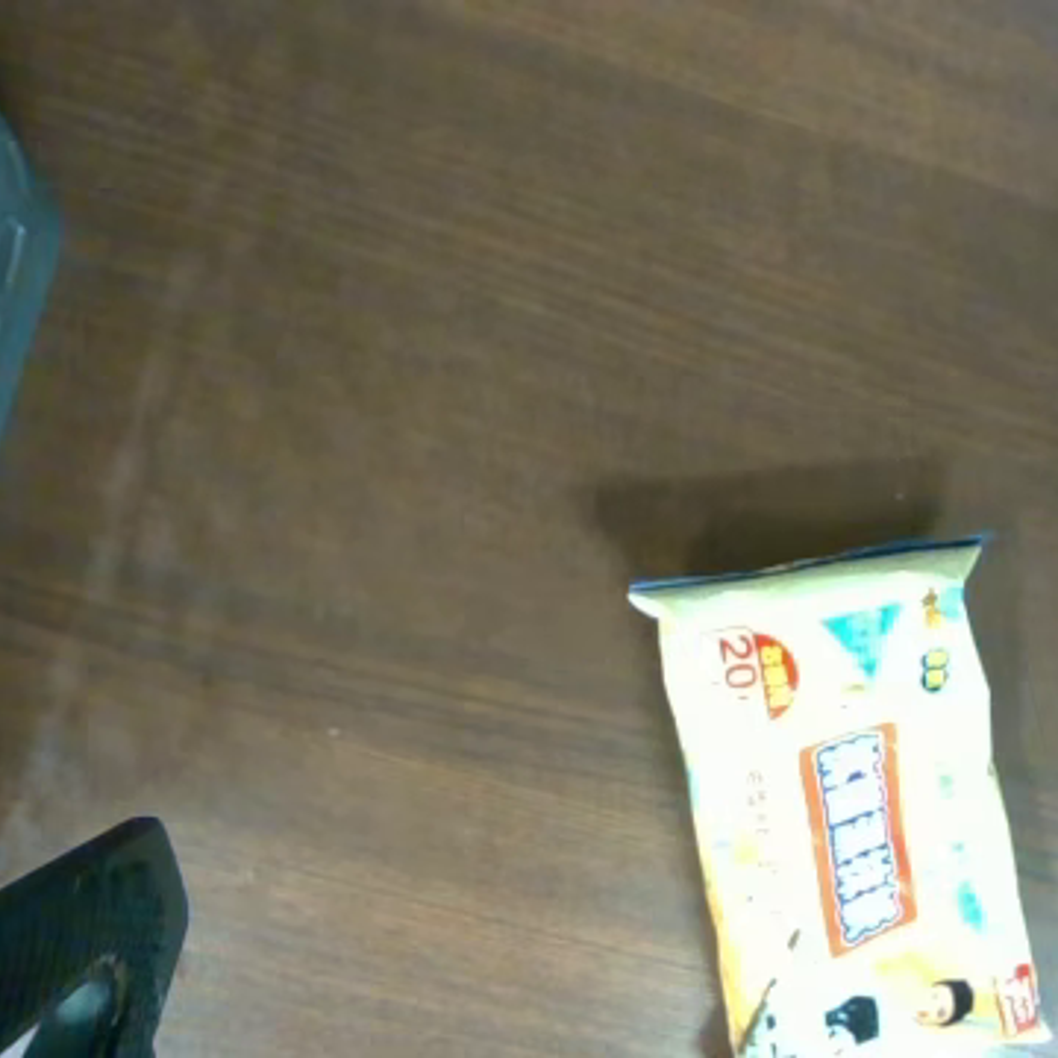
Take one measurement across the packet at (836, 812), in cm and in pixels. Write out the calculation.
Actual span: about 11.1 cm
Edge pixels: (697, 833), (996, 789)
Span in pixels = sqrt((996 - 697)^2 + (833 - 789)^2) = 302 px
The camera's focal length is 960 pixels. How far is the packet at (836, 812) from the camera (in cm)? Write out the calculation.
Depth = focal length * actual span / span in pixels = 960 * 11.1 / 302 = 35.3 cm
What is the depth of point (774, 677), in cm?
34.2
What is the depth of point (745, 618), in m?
0.34
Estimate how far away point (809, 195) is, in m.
0.38
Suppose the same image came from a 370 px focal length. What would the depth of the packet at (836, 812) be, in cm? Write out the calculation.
Depth = focal length * actual span / span in pixels = 370 * 11.1 / 302 = 13.6 cm
